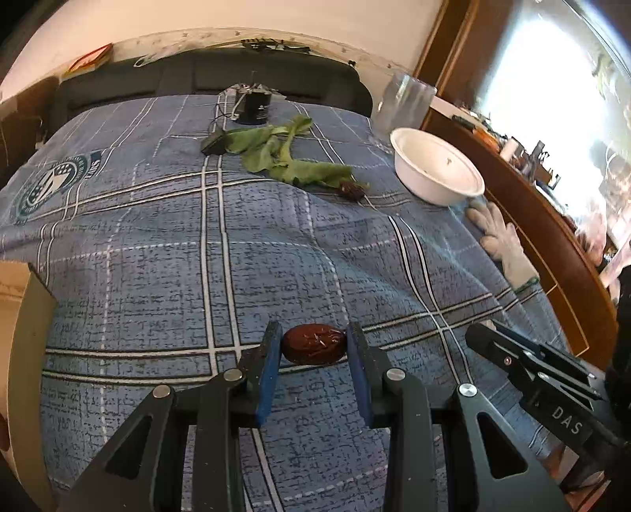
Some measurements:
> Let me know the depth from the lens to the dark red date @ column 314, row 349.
10.7 centimeters
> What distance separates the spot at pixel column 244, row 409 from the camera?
6.3 centimeters
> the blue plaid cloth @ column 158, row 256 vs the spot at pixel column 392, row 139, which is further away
The spot at pixel column 392, row 139
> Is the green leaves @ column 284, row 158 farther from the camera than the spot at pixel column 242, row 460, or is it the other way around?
The green leaves @ column 284, row 158
